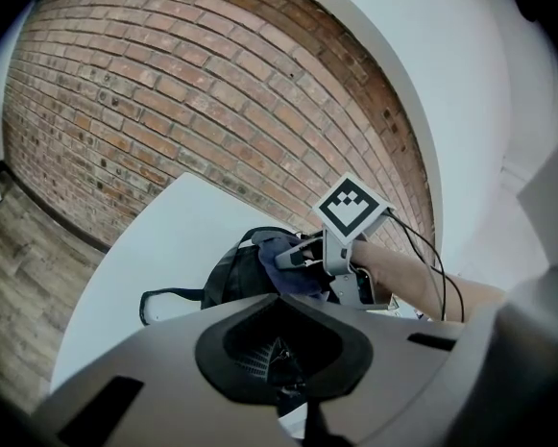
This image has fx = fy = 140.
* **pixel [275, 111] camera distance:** 383mm
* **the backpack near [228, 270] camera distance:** 227mm
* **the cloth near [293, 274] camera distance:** 232mm
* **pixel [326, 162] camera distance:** 510mm
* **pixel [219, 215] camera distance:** 392mm
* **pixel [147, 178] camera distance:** 412mm
